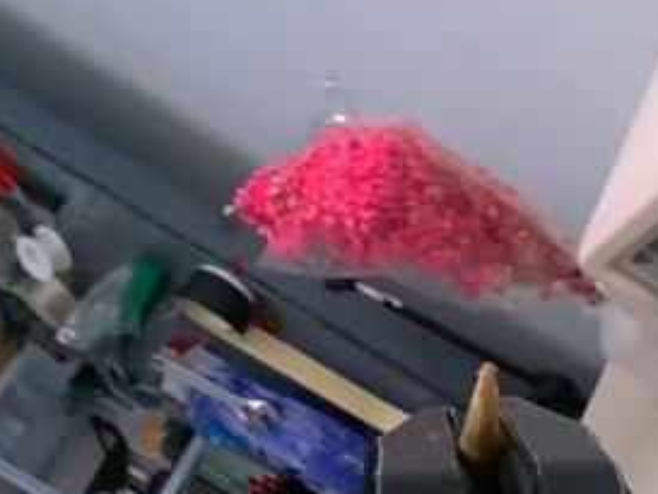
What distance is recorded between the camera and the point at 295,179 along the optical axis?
0.519 metres

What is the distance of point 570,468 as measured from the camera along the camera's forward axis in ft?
0.242

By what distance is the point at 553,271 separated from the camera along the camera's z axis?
0.610 metres

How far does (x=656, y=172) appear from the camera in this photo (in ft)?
1.282

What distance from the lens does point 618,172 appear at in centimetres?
45.5

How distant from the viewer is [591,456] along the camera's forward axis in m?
0.076
